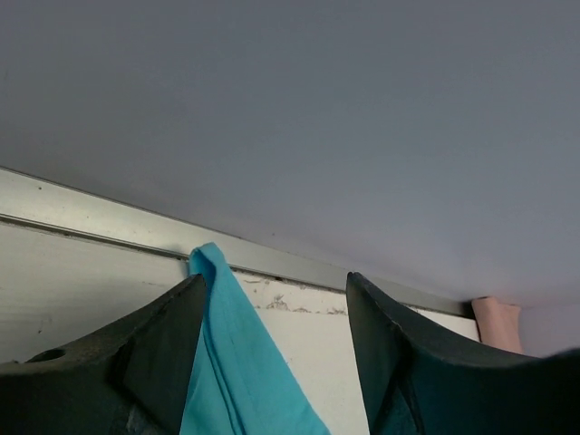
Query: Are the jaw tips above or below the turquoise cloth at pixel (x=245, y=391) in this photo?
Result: In the photo, the jaw tips are above the turquoise cloth at pixel (x=245, y=391).
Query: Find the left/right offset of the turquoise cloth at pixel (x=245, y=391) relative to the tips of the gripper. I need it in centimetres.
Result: About 1.9 cm left, I think.
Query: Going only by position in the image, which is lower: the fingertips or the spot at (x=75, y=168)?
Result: In the image, the fingertips appear lower than the spot at (x=75, y=168).
